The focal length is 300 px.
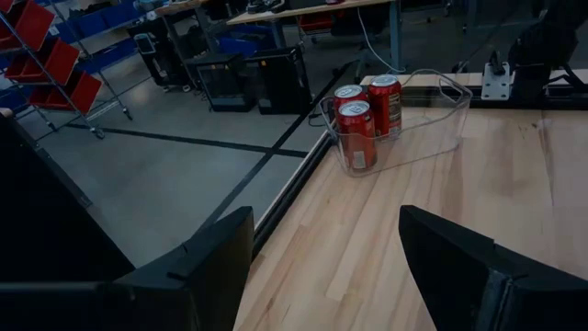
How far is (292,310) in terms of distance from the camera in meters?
0.398

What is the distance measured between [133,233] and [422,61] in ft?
9.549

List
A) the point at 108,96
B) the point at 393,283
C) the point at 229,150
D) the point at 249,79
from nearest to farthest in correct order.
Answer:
the point at 393,283, the point at 229,150, the point at 249,79, the point at 108,96

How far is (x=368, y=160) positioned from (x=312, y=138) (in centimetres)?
185.0

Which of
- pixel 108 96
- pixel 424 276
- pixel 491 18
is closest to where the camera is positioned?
pixel 424 276

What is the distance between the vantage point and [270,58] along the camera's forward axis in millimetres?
2591

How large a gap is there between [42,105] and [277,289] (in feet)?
14.032

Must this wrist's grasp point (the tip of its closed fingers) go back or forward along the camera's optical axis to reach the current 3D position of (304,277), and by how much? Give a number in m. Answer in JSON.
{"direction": "forward", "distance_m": 0.323}

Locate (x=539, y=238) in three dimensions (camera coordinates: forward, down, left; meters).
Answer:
(0.392, 0.094, -0.325)

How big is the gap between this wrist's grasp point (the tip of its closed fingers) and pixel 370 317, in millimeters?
317

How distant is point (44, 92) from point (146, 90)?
4.275ft

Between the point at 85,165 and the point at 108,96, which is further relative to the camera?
the point at 108,96

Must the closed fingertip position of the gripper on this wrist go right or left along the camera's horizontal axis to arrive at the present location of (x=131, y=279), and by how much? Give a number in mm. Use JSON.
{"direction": "left", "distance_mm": 43}

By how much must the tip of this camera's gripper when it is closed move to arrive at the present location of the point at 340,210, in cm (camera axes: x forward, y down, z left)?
(41.1, 5.4, -6.7)

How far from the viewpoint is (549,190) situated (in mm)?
445

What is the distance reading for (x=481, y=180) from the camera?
1.619ft

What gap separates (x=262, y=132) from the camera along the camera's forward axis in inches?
105.16

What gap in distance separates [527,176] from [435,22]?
395.1 centimetres

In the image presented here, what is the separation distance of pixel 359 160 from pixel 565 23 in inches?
14.93

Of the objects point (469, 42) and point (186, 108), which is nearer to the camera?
point (469, 42)

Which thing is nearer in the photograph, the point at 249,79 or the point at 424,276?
the point at 424,276

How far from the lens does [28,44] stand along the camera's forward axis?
2846 mm

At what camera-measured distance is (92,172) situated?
284.3 cm

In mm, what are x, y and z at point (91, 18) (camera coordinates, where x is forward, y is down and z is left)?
(4564, -2318, 3176)

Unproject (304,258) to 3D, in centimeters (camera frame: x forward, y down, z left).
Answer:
(45.9, 13.9, -1.3)

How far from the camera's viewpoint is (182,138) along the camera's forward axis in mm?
2970

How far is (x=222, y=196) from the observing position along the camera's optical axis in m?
2.072
